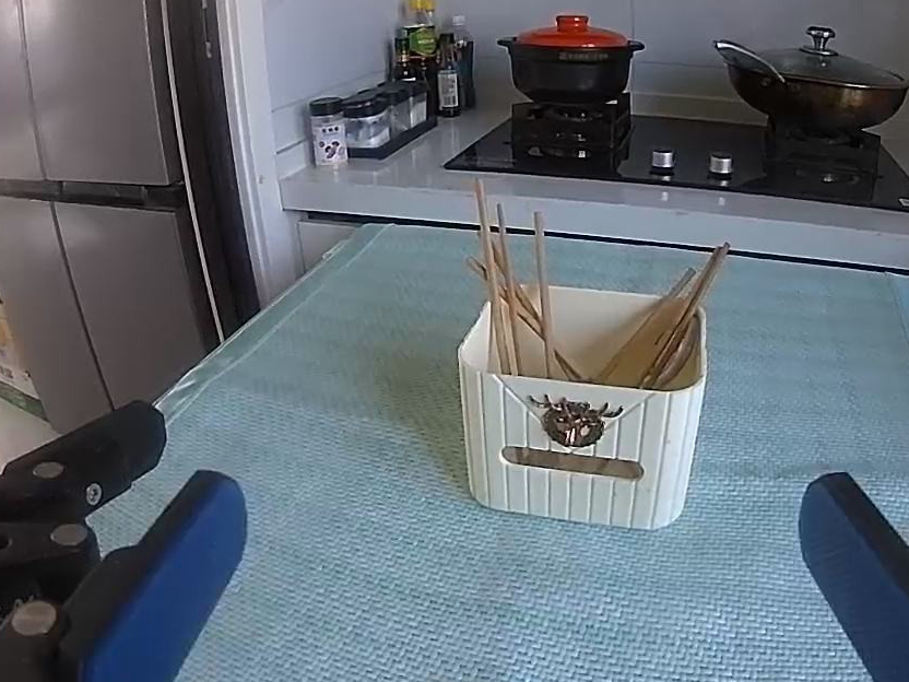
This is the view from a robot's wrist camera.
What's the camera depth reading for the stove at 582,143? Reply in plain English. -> From the viewpoint of this photo, the stove at 582,143 is 1092 mm away.
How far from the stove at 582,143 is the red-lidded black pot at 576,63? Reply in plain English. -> The red-lidded black pot at 576,63 and the stove at 582,143 sit about 133 mm from each other.
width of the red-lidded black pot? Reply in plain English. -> The physical width of the red-lidded black pot comes out to 201 mm.
